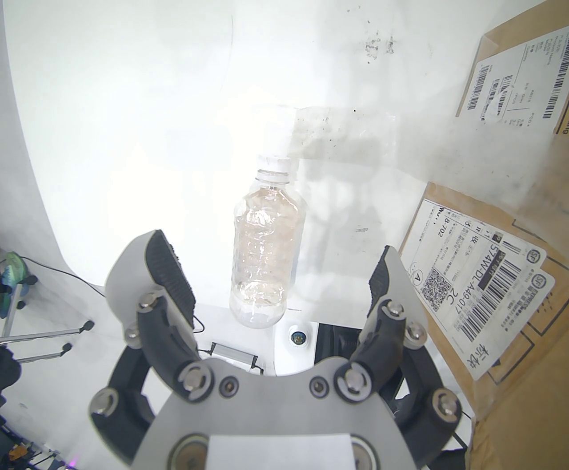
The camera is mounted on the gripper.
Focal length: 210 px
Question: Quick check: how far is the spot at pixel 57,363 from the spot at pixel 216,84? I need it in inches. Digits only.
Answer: 96.1

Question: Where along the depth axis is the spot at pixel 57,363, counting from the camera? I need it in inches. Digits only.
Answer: 60.1

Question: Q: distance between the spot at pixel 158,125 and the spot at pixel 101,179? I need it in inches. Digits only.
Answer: 4.3

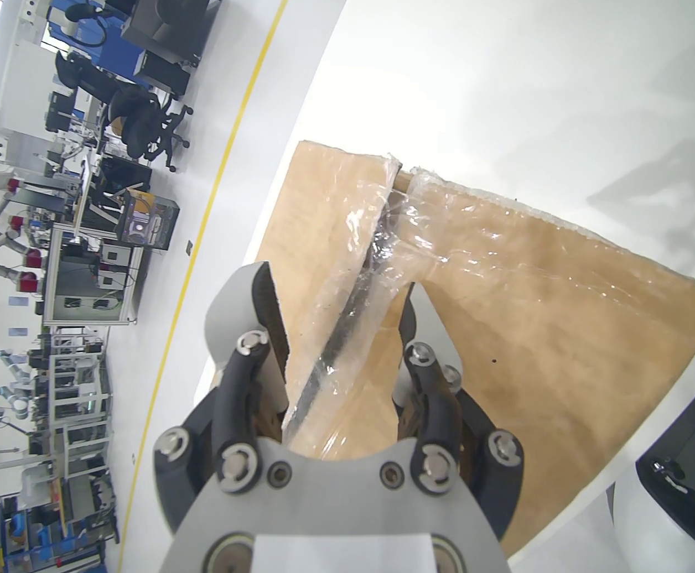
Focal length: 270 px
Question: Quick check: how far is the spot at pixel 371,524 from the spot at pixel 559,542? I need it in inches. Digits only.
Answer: 14.5

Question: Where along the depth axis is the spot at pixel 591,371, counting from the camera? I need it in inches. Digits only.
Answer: 3.7

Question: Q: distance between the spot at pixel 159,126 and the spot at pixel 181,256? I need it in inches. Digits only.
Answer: 52.6

